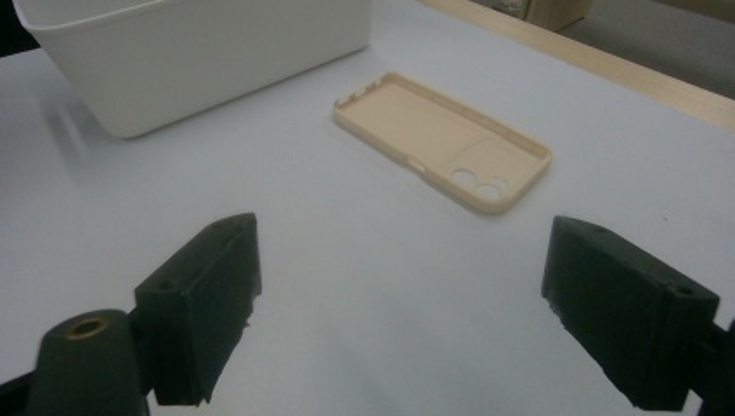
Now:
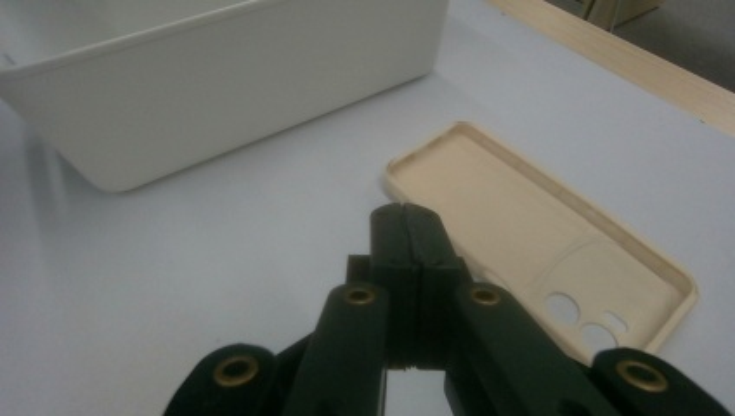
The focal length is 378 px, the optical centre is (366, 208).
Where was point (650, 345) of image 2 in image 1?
[518, 190]
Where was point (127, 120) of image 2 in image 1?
[135, 71]
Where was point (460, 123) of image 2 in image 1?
[389, 74]
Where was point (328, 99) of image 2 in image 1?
[286, 63]
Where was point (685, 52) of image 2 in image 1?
[610, 52]
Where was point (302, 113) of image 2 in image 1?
[267, 74]
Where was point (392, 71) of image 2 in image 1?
[335, 41]
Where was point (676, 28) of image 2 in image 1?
[601, 32]
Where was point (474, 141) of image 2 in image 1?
[400, 86]
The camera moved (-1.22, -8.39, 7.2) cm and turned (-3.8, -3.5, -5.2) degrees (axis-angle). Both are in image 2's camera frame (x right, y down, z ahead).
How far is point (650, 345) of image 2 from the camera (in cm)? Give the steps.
Same point in image 1: (518, 190)
Lens distortion: small
Without the rotation = (518, 190) rotated by (3.8, 3.5, 5.2) degrees = (548, 179)
Disparity in y = 179 − 345 = -166 px
Pixels from centre = 179 − 208 = -29 px
Depth = (focal length × move down − pixels from centre × move ahead) / disparity = (378 × (-8.39) − (-29) × 7.2) / (-166) = (-3171.42 − (-208.8)) / (-166) = -2962.62 / (-166) = 17.8 cm
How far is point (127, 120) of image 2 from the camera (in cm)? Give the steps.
Same point in image 1: (135, 71)
Lens distortion: small
Without the rotation = (135, 71) rotated by (3.8, 3.5, 5.2) degrees = (174, 28)
Disparity in y = 28 − 120 = -92 px
Pixels from centre = 28 − 208 = -180 px
Depth = (focal length × move down − pixels from centre × move ahead) / disparity = (378 × (-8.39) − (-180) × 7.2) / (-92) = (-3171.42 − (-1296)) / (-92) = -1875.42 / (-92) = 20.4 cm
